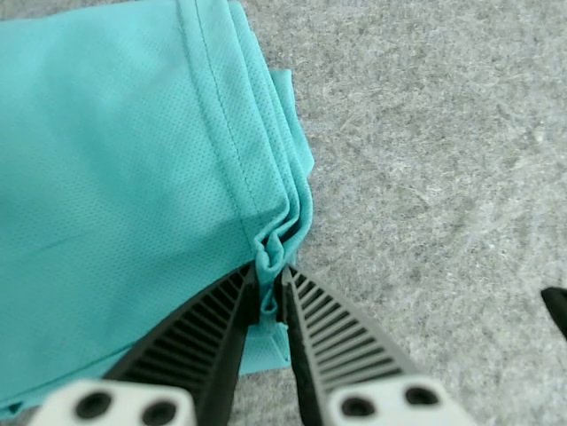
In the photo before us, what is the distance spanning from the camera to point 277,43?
0.181 m

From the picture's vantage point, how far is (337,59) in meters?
0.184

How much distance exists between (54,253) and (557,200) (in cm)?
22.1

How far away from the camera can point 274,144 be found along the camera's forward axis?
5.98 inches

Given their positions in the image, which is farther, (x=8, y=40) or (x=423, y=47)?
(x=423, y=47)

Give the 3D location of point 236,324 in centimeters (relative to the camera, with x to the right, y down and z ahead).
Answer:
(-1.3, 2.9, 10.7)

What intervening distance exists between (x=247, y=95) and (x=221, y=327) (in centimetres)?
8.7

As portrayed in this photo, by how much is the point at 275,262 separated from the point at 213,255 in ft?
0.095

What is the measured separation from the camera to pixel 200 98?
14.9 cm

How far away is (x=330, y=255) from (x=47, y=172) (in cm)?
11.5

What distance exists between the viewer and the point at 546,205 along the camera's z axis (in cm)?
19.1

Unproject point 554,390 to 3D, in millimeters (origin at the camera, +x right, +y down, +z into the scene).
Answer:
(125, 82, 184)

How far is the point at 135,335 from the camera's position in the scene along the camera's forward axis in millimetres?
149

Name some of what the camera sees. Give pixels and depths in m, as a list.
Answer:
- folded teal knit shirt (134,177): 0.150 m

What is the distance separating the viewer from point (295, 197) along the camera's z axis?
15.2cm

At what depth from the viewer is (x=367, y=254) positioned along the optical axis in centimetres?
17.6

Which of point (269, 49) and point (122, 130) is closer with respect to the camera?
point (122, 130)
